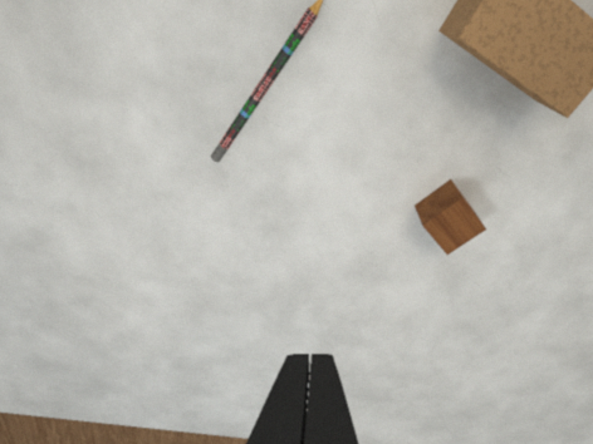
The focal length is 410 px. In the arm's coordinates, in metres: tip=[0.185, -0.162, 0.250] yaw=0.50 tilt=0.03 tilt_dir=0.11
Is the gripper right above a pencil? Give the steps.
Pencil: at (268, 78)
Going straight down, the gripper lands at: (318, 138)
Gap right in the image ≈ -0.034 m
Gap up in the image ≈ 0.046 m
Image right, in the arm's axes = (cos(yaw), sin(yaw)) = (cos(0.50), sin(0.50)) = (0.878, 0.479)
Image up, in the arm's axes = (-sin(yaw), cos(yaw)) = (-0.479, 0.878)
Move = gap right × image right + gap up × image up = -0.034 × (0.878, 0.479) + 0.046 × (-0.479, 0.878) = (-0.052, 0.024) m
Target = tip + move = (0.185, -0.162) + (-0.052, 0.024) = (0.133, -0.138) m
Distance to move = √((-0.052)² + 0.024²) = 0.057 m
Lined up (within 0.02 m)? 0.057 ≥ 0.02, so no
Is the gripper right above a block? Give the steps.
Block: at (449, 217)
Going straight down, the gripper lands at: (318, 138)
Gap right in the image ≈ 0.101 m
Gap up in the image ≈ -0.052 m
Image right, in the arm's axes = (cos(yaw), sin(yaw)) = (cos(0.50), sin(0.50)) = (0.878, 0.479)
Image up, in the arm's axes = (-sin(yaw), cos(yaw)) = (-0.479, 0.878)
Move = gap right × image right + gap up × image up = 0.101 × (0.878, 0.479) + (-0.052) × (-0.479, 0.878) = (0.114, 0.003) m
Target = tip + move = (0.185, -0.162) + (0.114, 0.003) = (0.299, -0.159) m
Distance to move = √(0.114² + 0.003²) = 0.114 m
Lined up (within 0.02 m)? 0.114 ≥ 0.02, so no
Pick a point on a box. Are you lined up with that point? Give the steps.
Box: at (533, 37)
Going straight down, the gripper lands at: (318, 138)
Gap right in the image ≈ 0.128 m
Gap up in the image ≈ 0.074 m
Image right, in the arm's axes = (cos(yaw), sin(yaw)) = (cos(0.50), sin(0.50)) = (0.878, 0.479)
Image up, in the arm's axes = (-sin(yaw), cos(yaw)) = (-0.479, 0.878)
Move = gap right × image right + gap up × image up = 0.128 × (0.878, 0.479) + 0.074 × (-0.479, 0.878) = (0.077, 0.126) m
Target = tip + move = (0.185, -0.162) + (0.077, 0.126) = (0.262, -0.036) m
Distance to move = √(0.077² + 0.126²) = 0.148 m
Lined up (within 0.02 m)? 0.148 ≥ 0.02, so no
